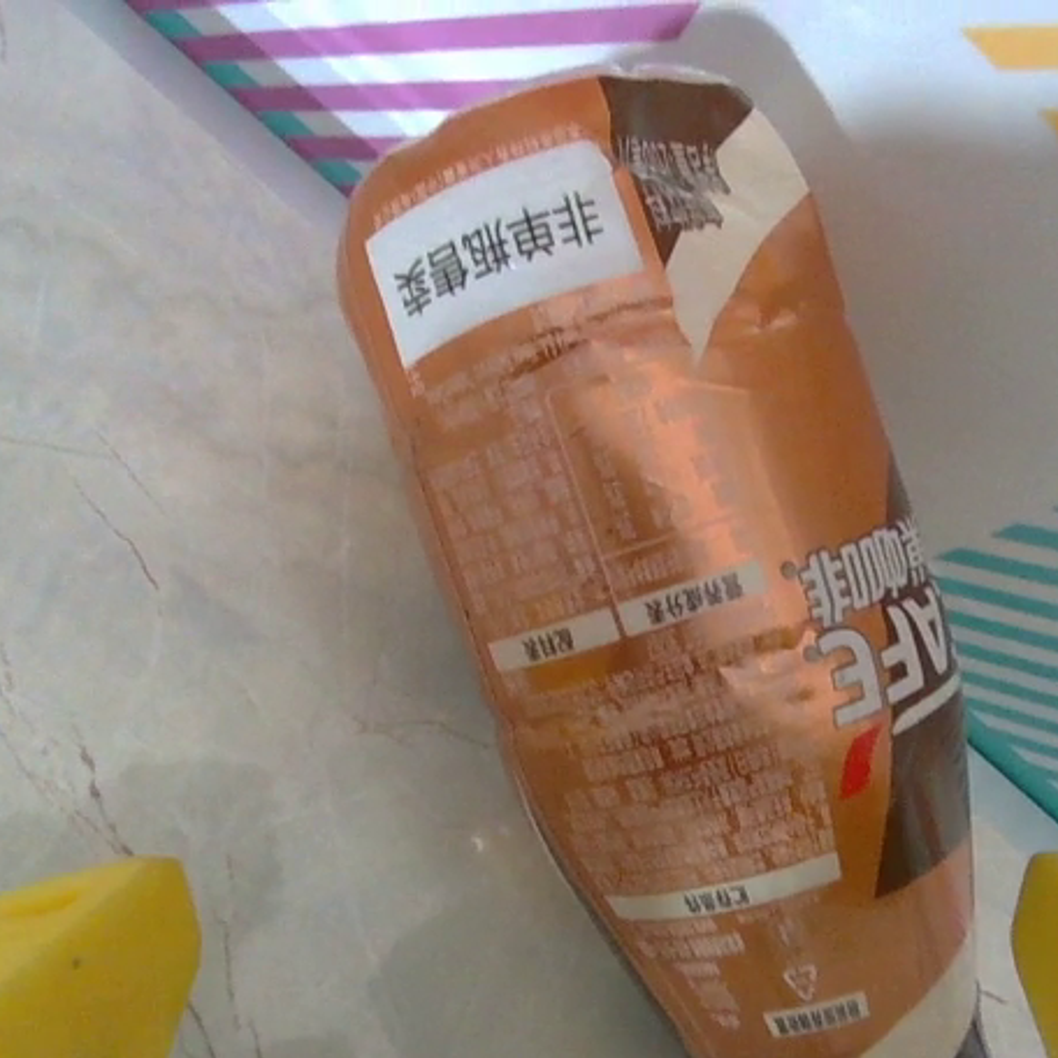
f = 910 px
Query: Need the white label at (534, 230)'s length.
(A) 1 inch
(B) 2 inches
Result: (A) 1 inch
Query: The white label at (534, 230) — depth?
(A) 1 inch
(B) 2 inches
(C) 6 inches
(D) 3 inches
Result: (D) 3 inches
